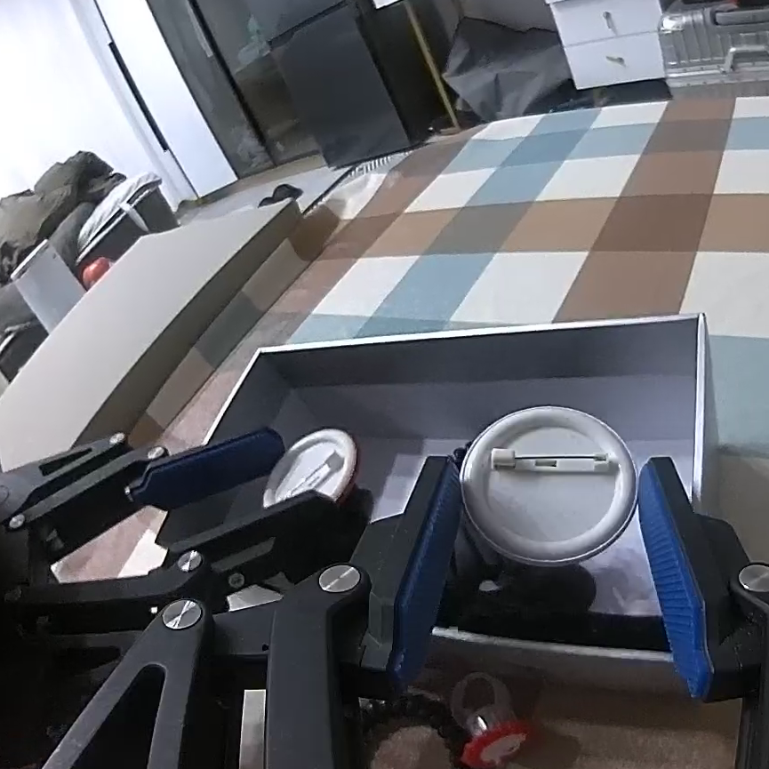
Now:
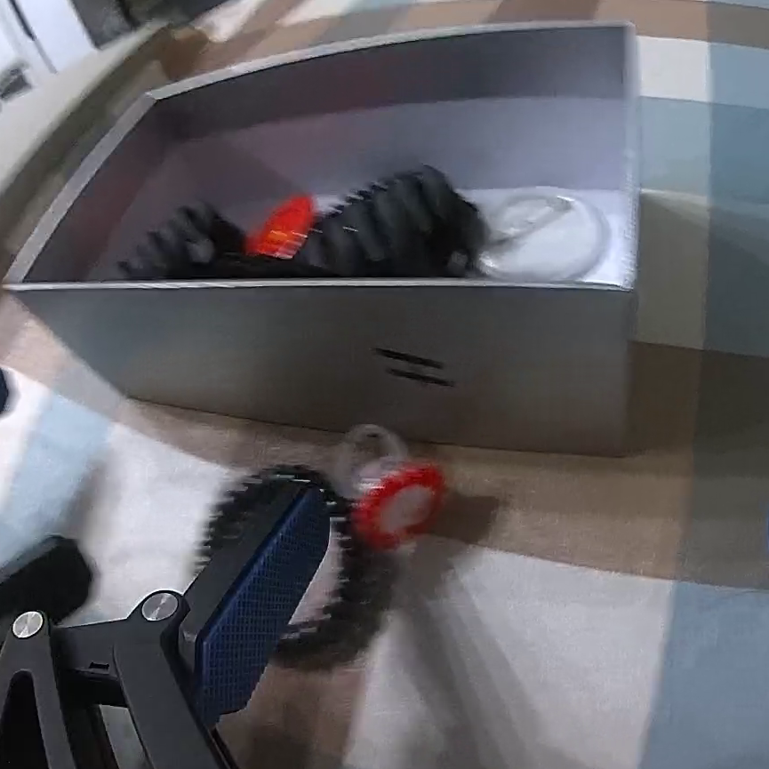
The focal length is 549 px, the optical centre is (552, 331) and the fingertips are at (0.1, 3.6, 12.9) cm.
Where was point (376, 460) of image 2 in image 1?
[483, 707]
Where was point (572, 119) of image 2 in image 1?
[657, 394]
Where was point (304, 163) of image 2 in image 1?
[416, 414]
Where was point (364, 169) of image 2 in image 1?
[472, 422]
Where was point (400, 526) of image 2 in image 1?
[498, 756]
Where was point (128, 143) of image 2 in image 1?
[249, 383]
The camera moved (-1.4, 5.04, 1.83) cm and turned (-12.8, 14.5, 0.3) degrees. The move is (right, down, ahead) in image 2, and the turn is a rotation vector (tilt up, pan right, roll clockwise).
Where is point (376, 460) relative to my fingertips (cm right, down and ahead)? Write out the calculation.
Match in image 1: (483, 707)
Lens distortion: too large to triangulate
Depth ≈ 12.7 cm
Right of the camera ≈ -4.3 cm
Down from the camera ≈ 3.2 cm
Offset = (right, down, depth) - fingertips = (-4.3, 3.2, 12.7) - (0.1, 3.6, 12.9) = (-4.4, -0.4, -0.2) cm
Between the fingers? maybe
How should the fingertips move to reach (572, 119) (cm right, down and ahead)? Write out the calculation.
Match in image 1: (657, 394)
Lens distortion: too large to triangulate
Depth ≈ 16.6 cm
Right of the camera ≈ 0.7 cm
Down from the camera ≈ -6.8 cm
Offset = (right, down, depth) - fingertips = (0.7, -6.8, 16.6) - (0.1, 3.6, 12.9) = (0.6, -10.4, 3.7) cm
Between the fingers? no
